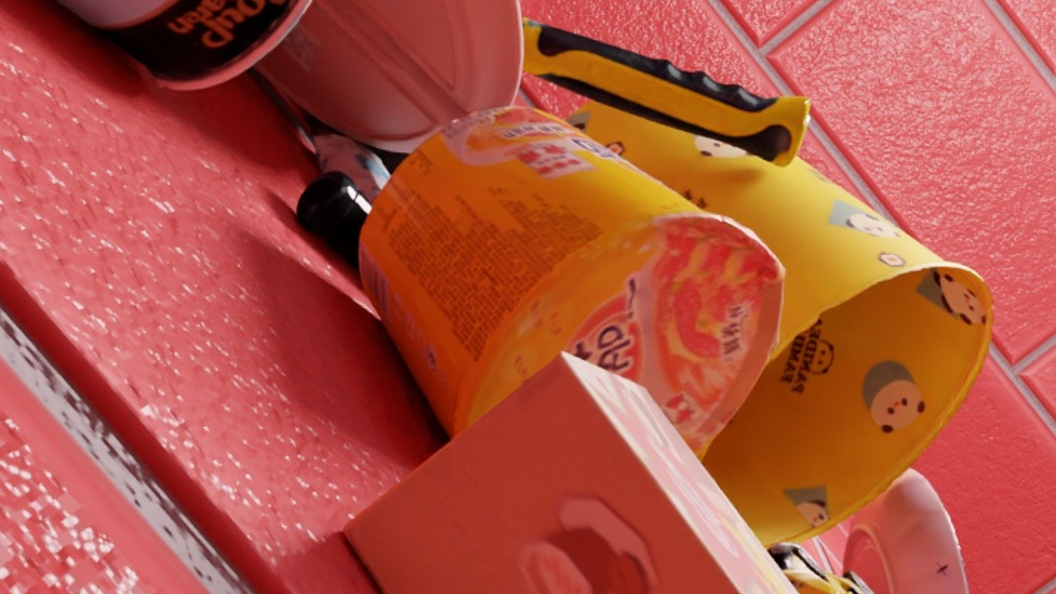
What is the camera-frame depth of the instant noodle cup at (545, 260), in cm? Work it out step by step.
Edges: (360, 279), (784, 279)
Actual span across the line of sight ≈ 16.0 cm
Span in pixels = 784 − 360 = 424 px
Focal length ≈ 1360 px
Distance = focal length × actual span / span in pixels = 1360 × 16.0 / 424 = 51.3 cm
